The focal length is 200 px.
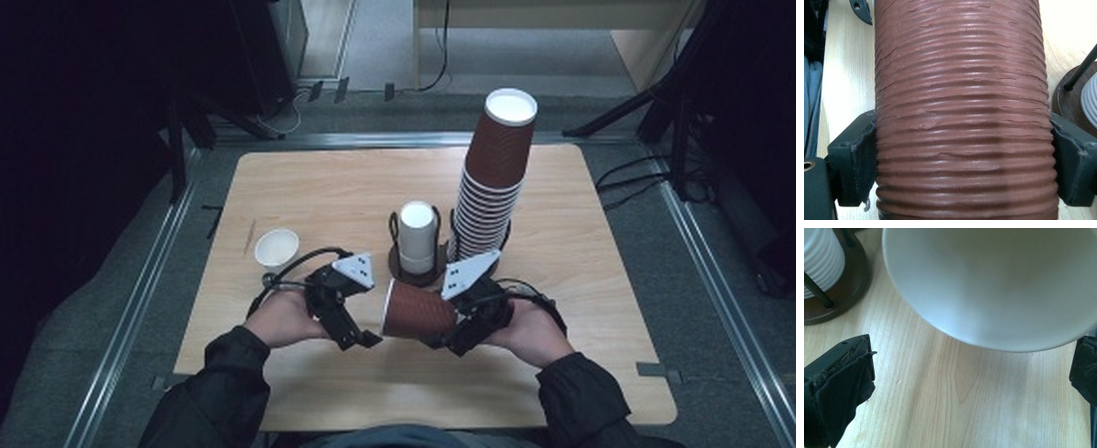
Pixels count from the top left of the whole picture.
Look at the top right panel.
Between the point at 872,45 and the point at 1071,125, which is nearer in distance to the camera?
the point at 1071,125

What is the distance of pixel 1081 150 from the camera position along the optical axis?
68 millimetres

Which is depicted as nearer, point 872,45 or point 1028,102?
point 1028,102

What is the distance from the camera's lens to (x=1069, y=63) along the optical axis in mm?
225

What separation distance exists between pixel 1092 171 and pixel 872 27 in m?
0.285

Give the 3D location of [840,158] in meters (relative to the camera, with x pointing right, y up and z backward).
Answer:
(-0.036, -0.016, -0.063)

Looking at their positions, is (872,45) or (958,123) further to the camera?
(872,45)

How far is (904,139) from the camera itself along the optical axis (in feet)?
0.204

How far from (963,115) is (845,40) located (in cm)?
26.3

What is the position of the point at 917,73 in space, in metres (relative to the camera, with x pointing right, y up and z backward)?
(-0.010, 0.011, -0.061)

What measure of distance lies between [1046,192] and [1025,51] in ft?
0.149

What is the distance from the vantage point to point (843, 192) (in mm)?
68

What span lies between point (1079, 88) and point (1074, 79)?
0.020m

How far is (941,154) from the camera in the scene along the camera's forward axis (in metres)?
0.057

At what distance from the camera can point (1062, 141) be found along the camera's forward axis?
75mm

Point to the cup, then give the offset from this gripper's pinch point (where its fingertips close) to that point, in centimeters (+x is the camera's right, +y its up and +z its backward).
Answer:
(961, 105), offset (0.1, 1.0, 5.5)

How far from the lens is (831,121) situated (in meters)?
0.204

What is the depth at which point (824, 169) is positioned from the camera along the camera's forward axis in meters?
0.059
